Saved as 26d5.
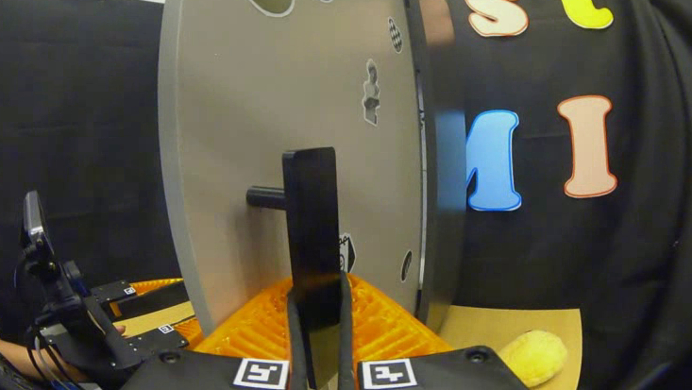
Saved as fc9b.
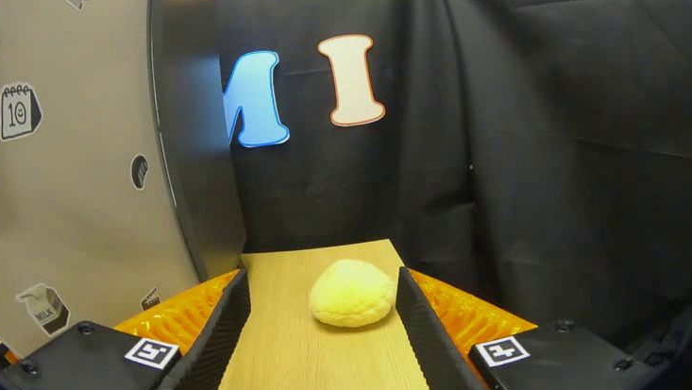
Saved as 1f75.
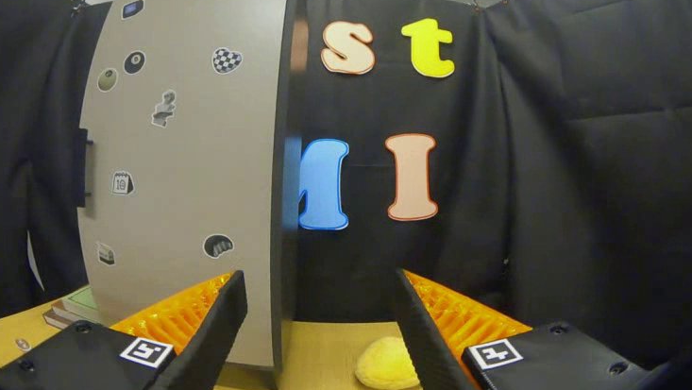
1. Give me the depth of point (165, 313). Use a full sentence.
The distance between the lens and point (165, 313) is 0.098 m.
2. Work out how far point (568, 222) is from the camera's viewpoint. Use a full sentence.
Measured from the camera, point (568, 222) is 0.668 m away.
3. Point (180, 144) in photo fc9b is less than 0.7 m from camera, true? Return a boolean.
true
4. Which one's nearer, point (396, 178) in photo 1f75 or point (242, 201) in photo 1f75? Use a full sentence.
Looking at point (396, 178) in photo 1f75 and point (242, 201) in photo 1f75, what sits nearer the lens is point (242, 201) in photo 1f75.
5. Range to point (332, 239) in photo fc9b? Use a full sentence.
Point (332, 239) in photo fc9b is at a depth of 0.957 m.
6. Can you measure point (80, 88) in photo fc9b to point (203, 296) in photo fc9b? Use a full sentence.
Measured in 3D, the distance from point (80, 88) in photo fc9b to point (203, 296) in photo fc9b is 0.224 m.
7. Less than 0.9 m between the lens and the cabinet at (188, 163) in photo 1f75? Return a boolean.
true
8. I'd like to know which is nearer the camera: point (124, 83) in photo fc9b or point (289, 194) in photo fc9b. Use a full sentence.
Of point (124, 83) in photo fc9b and point (289, 194) in photo fc9b, nearest the camera position is point (124, 83) in photo fc9b.
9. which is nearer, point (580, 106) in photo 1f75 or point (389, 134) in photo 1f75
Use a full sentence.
Point (580, 106) in photo 1f75 and point (389, 134) in photo 1f75 differ in depth, and the closer of them is point (580, 106) in photo 1f75.
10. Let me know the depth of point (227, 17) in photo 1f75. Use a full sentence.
The camera sees point (227, 17) in photo 1f75 at a depth of 0.376 m.
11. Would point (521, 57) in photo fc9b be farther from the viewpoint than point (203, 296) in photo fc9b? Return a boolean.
true
